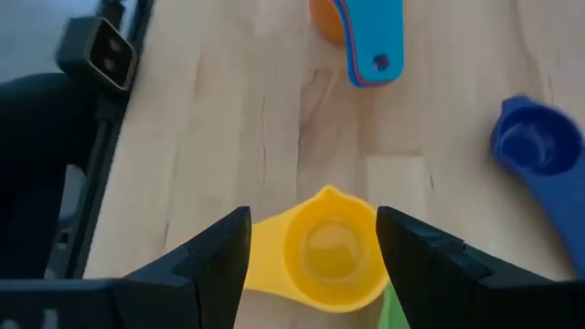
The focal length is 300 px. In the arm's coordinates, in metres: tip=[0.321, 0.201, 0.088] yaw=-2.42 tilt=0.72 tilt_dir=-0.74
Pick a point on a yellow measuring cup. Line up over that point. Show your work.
Yellow measuring cup: at (334, 249)
Spot straight below the gripper: (321, 242)
Gap right in the picture ≈ 0.008 m
Gap up in the picture ≈ -0.004 m
Picture right, in the arm's axes = (cos(yaw), sin(yaw)) = (cos(-2.42), sin(-2.42)) = (-0.751, -0.661)
Picture up, in the arm's axes = (-sin(yaw), cos(yaw)) = (0.661, -0.751)
Move = gap right × picture right + gap up × picture up = 0.008 × (-0.751, -0.661) + (-0.004) × (0.661, -0.751) = (-0.009, -0.002) m
Target = tip + move = (0.321, 0.201) + (-0.009, -0.002) = (0.312, 0.199) m
Distance to move = √((-0.009)² + (-0.002)²) = 0.009 m
Lined up already (within 0.02 m)? 0.009 < 0.02, so yes
